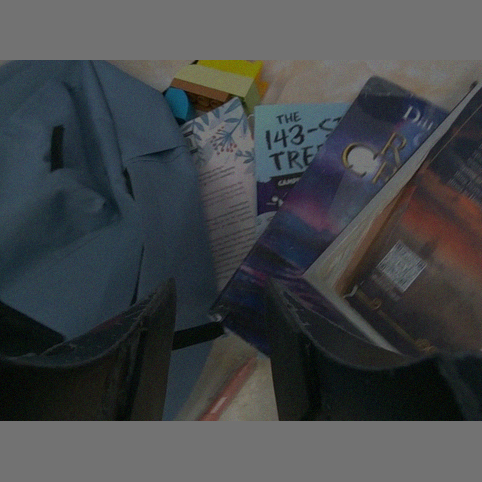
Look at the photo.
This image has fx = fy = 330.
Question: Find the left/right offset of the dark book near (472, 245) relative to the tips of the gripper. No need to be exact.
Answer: right by 144 mm

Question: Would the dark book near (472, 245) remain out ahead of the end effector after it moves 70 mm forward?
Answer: no

